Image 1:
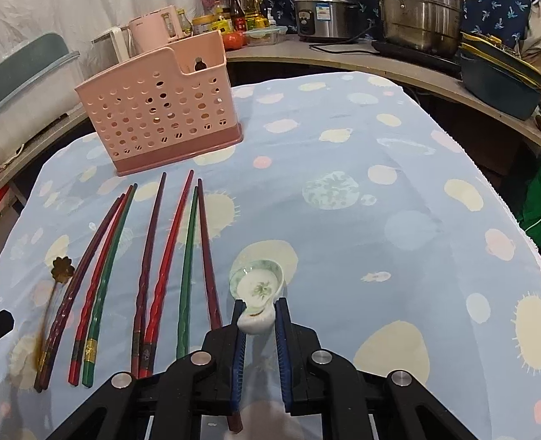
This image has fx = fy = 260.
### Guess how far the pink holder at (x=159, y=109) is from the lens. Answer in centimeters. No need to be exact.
The pink holder at (x=159, y=109) sits about 26 centimetres away.

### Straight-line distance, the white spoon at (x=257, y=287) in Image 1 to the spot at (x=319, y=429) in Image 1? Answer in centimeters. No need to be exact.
Somewhere around 9 centimetres.

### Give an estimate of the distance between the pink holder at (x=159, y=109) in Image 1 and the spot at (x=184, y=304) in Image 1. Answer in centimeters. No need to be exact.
About 22 centimetres apart.

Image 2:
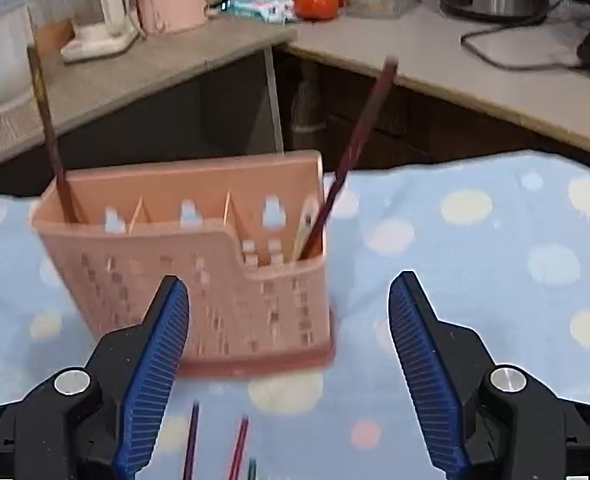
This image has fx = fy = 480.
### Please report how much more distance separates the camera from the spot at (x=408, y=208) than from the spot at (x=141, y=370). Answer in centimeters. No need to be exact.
I'd say 38 centimetres.

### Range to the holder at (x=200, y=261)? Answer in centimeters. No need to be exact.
28 centimetres.

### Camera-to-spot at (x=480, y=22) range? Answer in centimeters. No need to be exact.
I'd say 85 centimetres.

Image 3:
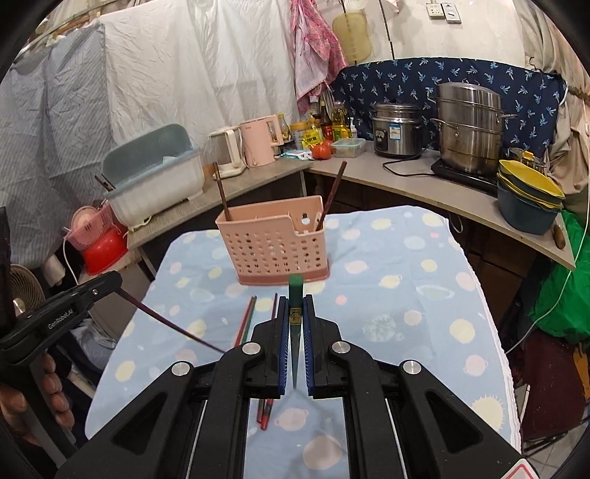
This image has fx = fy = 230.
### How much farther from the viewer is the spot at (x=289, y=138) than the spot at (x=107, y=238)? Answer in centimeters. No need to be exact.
The spot at (x=289, y=138) is 50 centimetres farther back.

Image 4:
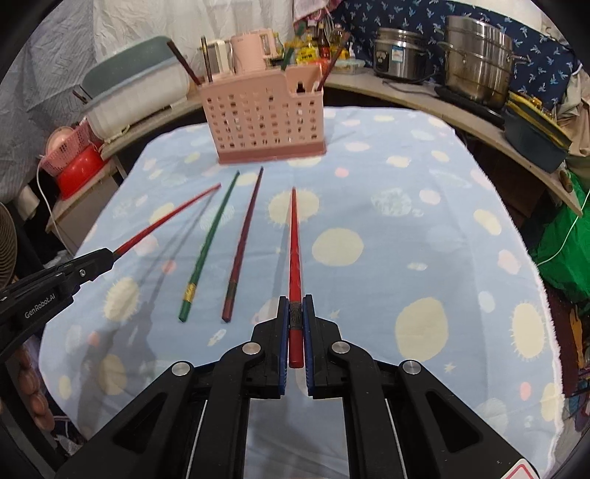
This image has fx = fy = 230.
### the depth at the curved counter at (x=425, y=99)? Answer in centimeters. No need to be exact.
Approximately 53 centimetres.

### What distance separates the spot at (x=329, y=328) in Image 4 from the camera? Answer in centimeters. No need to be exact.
9 centimetres, roughly.

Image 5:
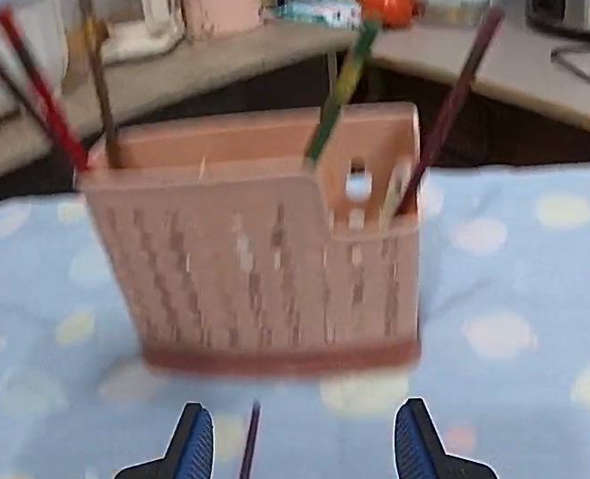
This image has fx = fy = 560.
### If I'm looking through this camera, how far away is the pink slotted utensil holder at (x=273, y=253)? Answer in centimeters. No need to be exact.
Maybe 30 centimetres.

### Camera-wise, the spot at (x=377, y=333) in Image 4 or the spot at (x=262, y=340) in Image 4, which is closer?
I'd say the spot at (x=262, y=340) in Image 4.

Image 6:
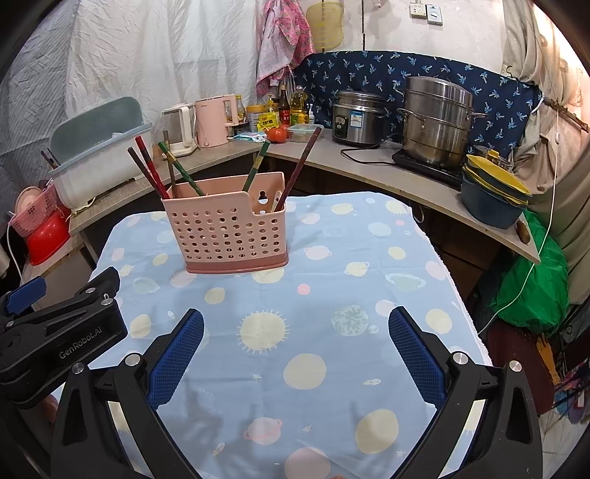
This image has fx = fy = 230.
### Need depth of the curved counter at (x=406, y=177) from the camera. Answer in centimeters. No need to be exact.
Roughly 68 centimetres from the viewpoint.

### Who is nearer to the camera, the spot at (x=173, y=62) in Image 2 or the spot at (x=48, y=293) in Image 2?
It looks like the spot at (x=48, y=293) in Image 2 is nearer.

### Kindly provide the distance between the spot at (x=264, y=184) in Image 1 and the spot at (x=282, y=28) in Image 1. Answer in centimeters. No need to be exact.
roughly 94 centimetres

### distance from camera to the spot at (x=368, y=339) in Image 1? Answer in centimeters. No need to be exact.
It's roughly 13 centimetres from the lens.

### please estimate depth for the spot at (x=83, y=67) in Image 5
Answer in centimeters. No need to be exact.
It's roughly 90 centimetres from the lens.

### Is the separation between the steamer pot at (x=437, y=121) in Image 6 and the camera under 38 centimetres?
no

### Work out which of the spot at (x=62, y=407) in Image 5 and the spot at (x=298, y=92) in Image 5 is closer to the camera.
It looks like the spot at (x=62, y=407) in Image 5 is nearer.

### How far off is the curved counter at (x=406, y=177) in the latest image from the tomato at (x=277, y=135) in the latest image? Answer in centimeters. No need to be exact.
Best guess: 59 centimetres.

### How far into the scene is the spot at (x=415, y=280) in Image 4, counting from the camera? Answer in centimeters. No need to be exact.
Its depth is about 19 centimetres.

